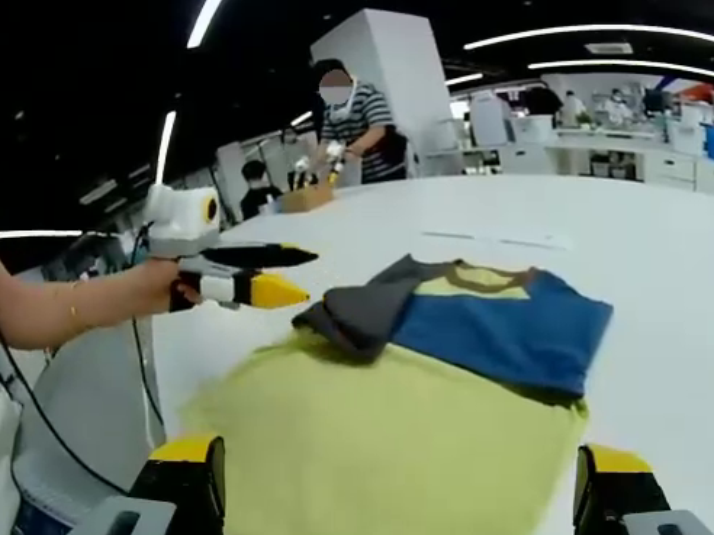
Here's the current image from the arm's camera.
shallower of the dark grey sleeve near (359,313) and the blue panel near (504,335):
The blue panel
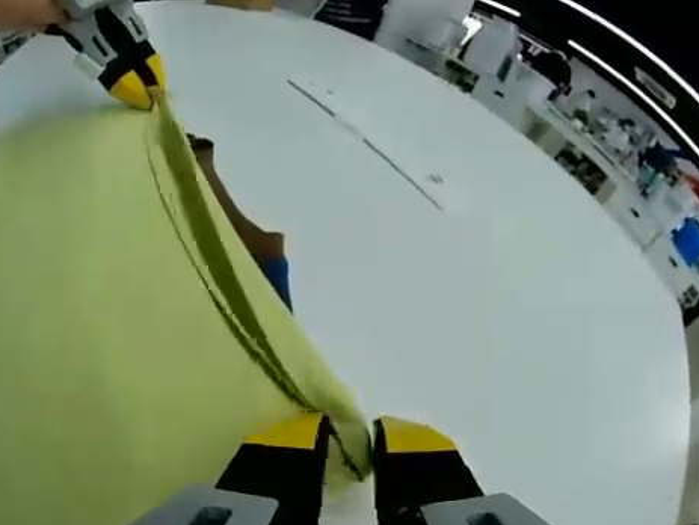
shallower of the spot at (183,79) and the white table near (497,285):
The white table near (497,285)
